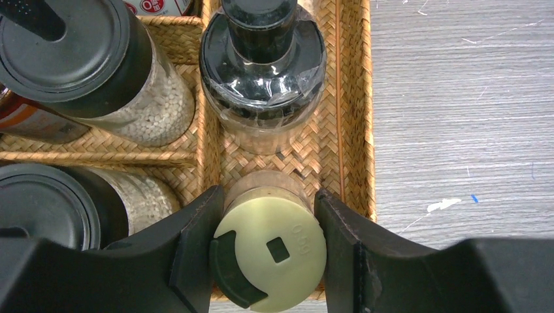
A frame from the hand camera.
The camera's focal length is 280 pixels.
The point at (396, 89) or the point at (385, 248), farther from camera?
the point at (396, 89)
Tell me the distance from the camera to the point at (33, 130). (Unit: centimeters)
18.1 cm
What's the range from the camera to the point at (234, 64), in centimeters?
11.3 cm
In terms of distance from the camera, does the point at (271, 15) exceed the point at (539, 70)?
no
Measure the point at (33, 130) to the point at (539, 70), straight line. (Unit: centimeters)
39.6 cm
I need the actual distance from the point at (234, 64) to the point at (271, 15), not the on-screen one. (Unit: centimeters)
2.9 cm
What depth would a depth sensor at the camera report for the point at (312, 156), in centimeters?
22.7 cm
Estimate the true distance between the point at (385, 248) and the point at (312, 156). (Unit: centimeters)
15.8 cm
